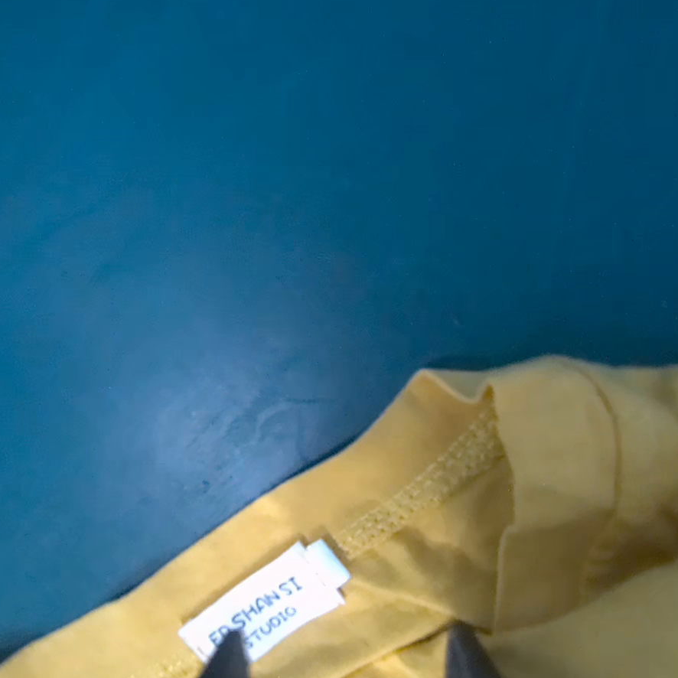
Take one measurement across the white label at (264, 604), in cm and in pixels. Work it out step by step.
Real span ≈ 1.6 cm
Edges: (246, 578), (286, 637)
Span in pixels = √((286 - 246)² + (637 - 578)²) = 71 px
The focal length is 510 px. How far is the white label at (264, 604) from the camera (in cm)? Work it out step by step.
Depth = focal length · real span / span in pixels = 510 · 1.6 / 71 = 11.5 cm
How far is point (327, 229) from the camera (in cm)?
10.7
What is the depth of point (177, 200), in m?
0.11
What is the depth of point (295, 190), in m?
0.11
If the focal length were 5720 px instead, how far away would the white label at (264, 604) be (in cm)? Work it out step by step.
Depth = focal length · real span / span in pixels = 5720 · 1.6 / 71 = 128.9 cm
